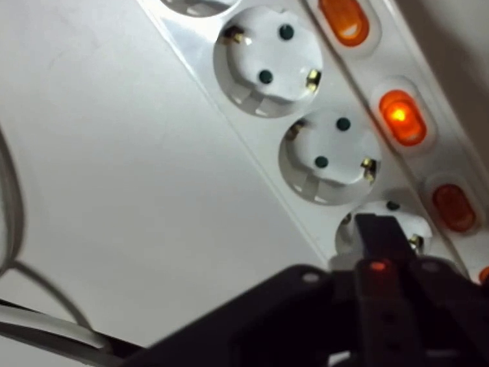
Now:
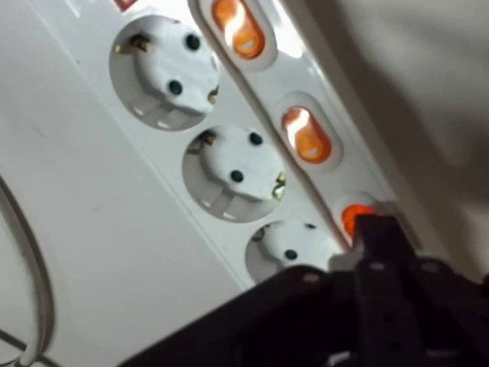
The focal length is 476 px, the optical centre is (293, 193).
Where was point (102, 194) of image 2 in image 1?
[55, 44]
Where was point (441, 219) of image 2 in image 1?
[424, 18]
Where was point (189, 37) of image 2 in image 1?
out of view
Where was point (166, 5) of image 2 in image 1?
out of view
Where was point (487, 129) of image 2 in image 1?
out of view
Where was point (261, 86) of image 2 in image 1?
out of view
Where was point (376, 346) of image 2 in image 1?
on the gripper
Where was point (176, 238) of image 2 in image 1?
[141, 89]
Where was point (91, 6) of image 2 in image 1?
out of view
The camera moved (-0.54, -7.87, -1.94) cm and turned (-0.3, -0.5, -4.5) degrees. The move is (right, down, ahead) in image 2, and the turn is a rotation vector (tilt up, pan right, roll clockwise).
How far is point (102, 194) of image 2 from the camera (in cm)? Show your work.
In image 1: (55, 44)
Lens distortion: small
With the camera's turn undone = (55, 44) rotated by (0.3, 0.5, 4.5) degrees = (72, 24)
Shift in y = 24 - 194 = -170 px
Pixels from centre = 24 - 193 = -169 px
Depth = (focal length · move down - pixels from centre · move ahead) / shift = (476 · (-7.87) - (-169) · (-1.94)) / (-170) = (-3746.12 - 327.86) / (-170) = -4073.98 / (-170) = 24.0 cm
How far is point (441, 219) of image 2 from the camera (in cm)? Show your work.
In image 1: (424, 18)
Lens distortion: small
With the camera's turn undone = (424, 18) rotated by (0.3, 0.5, 4.5) degrees = (442, 26)
Shift in y = 26 - 219 = -193 px
Pixels from centre = 26 - 193 = -167 px
Depth = (focal length · move down - pixels from centre · move ahead) / shift = (476 · (-7.87) - (-167) · (-1.94)) / (-193) = (-3746.12 - 323.98) / (-193) = -4070.1 / (-193) = 21.1 cm
